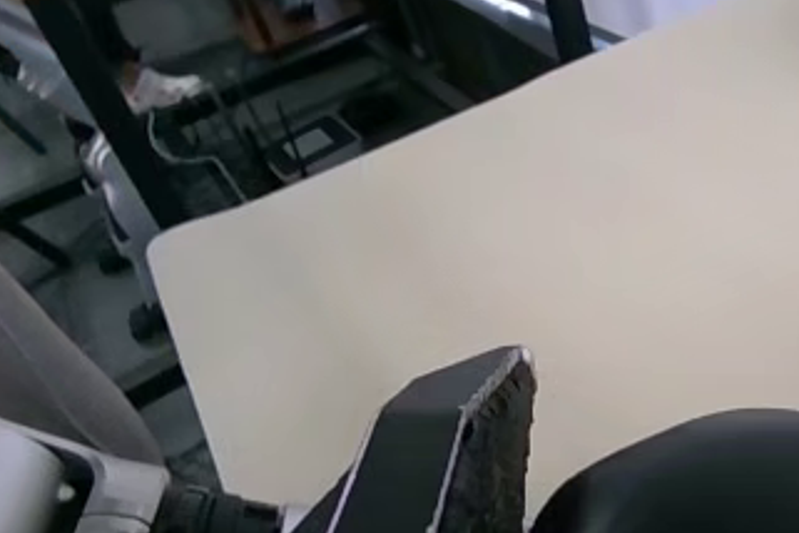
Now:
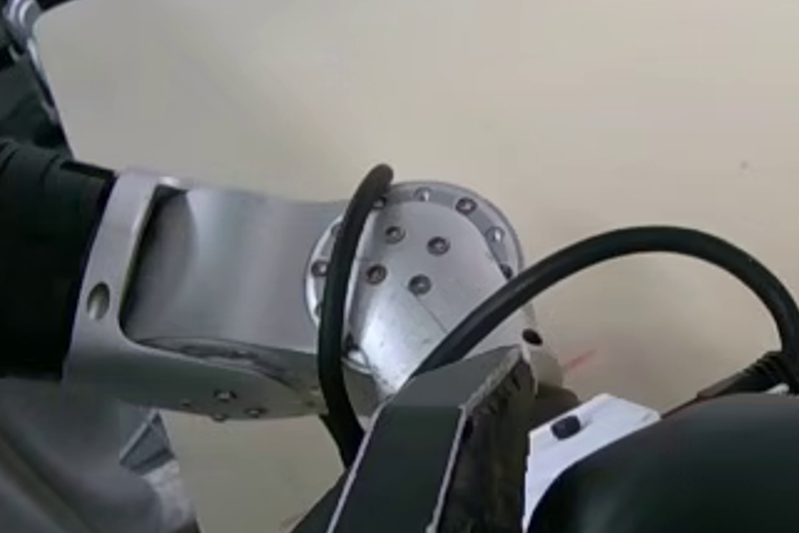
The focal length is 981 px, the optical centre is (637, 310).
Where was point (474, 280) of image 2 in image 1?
out of view
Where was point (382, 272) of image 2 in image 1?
out of view
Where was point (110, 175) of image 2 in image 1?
[271, 513]
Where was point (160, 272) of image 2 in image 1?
out of view
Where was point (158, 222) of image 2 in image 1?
out of view
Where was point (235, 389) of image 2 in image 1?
out of view
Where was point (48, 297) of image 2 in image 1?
out of view
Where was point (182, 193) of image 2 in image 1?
hidden
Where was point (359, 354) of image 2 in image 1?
out of view
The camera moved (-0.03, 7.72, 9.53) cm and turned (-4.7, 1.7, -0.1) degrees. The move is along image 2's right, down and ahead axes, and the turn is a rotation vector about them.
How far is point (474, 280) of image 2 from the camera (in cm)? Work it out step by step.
In image 1: out of view, so can't triangulate
Estimated depth ≈ 25.7 cm
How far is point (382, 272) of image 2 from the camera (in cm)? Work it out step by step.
In image 1: out of view, so can't triangulate
Estimated depth ≈ 25.6 cm
